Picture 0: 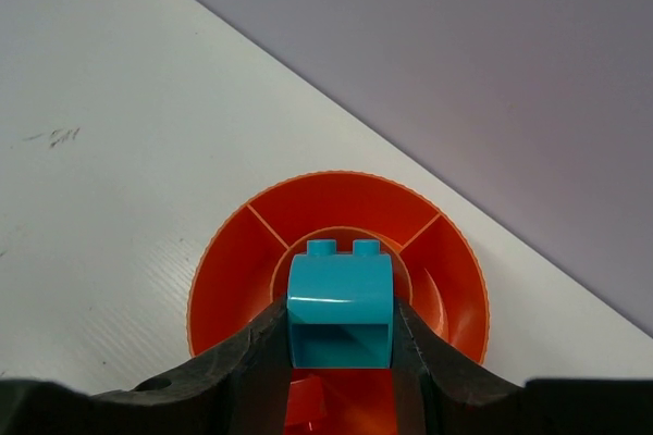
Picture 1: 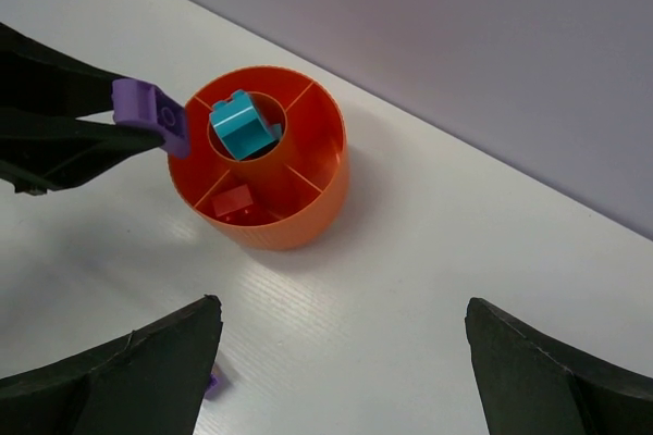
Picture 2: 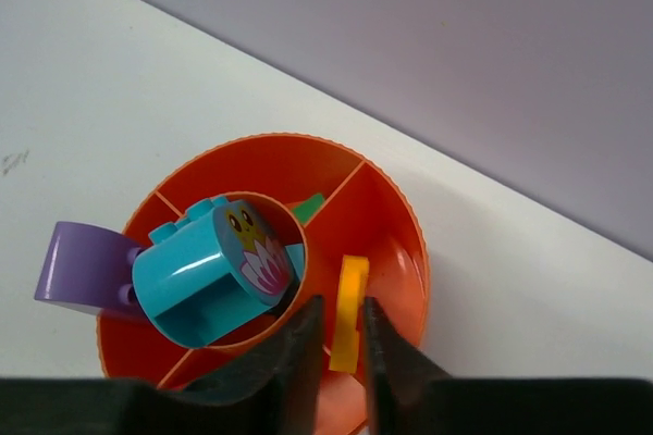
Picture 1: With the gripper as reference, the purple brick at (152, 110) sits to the left.
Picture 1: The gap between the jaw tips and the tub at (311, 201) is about 23.2 centimetres.
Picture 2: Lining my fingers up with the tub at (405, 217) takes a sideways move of 2.7 centimetres to the right.
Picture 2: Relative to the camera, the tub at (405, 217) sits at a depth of 19.4 centimetres.
